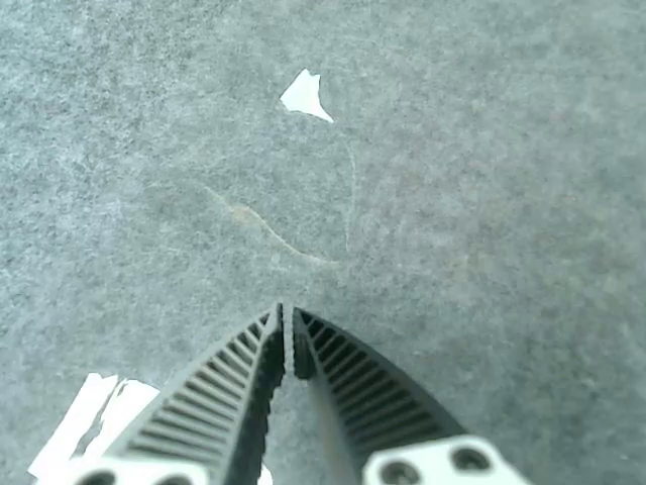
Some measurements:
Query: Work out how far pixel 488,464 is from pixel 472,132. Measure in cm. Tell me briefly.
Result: Around 11.6 centimetres, point to point.
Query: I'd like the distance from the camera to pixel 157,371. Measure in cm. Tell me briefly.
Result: Looks like 14.3 centimetres.
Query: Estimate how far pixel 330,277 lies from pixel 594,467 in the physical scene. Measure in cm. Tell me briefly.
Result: About 9.5 centimetres, straight-line.
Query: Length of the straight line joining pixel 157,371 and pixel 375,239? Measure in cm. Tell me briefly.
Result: 8.1 centimetres or so.
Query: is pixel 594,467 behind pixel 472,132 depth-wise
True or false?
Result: false
